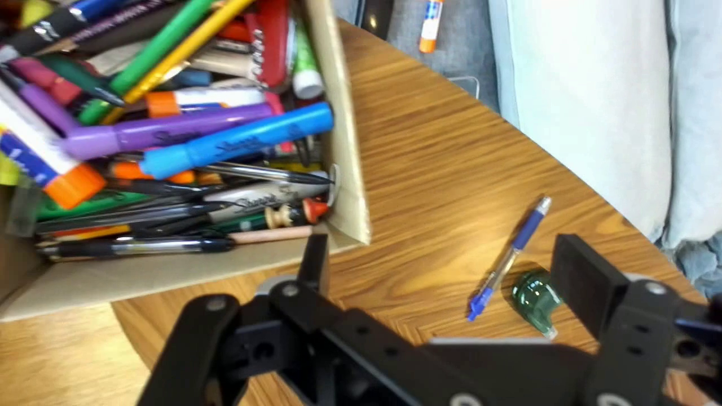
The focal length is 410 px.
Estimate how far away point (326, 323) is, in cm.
9.5
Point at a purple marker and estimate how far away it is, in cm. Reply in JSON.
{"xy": [163, 129], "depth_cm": 25.0}
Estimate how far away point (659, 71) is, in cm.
73.6
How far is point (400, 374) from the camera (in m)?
0.077
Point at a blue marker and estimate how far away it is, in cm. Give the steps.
Pixel: (243, 138)
Endpoints: (140, 169), (332, 115)
Apparent size = √((332 - 140)² + (169 - 115)²) = 199 px
True size ≈ 12.2 cm
Depth = focal length · true size / apparent size = 410 · 12.2 / 199 = 25.1 cm
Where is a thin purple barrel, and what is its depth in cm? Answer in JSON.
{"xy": [48, 106], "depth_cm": 24.0}
